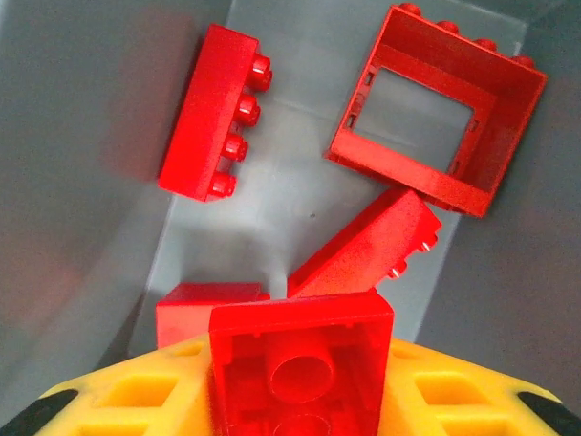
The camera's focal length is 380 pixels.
So how far away from us is the gray bin at (67,175) in this picture, in cm?
=> 8.5 cm.
Checking: how far is the red brick at (304,361) from the gray bin at (67,175), in cm?
=> 6.7 cm.
Quick one: depth of the red brick at (304,361), in cm?
=> 6.6 cm.
Need depth of pixel (162,148) from the camera. Report lengths in cm.
=> 13.9 cm.
Is pixel (504,163) at a shallower depth than pixel (532,270)? Answer yes or no.
=> No.
Distance of pixel (525,79) from the lens, in cm?
=> 14.2 cm.
Determine whether pixel (429,338) is located at a distance greater than 8.9 cm from the camera. Answer yes or no.
=> Yes.
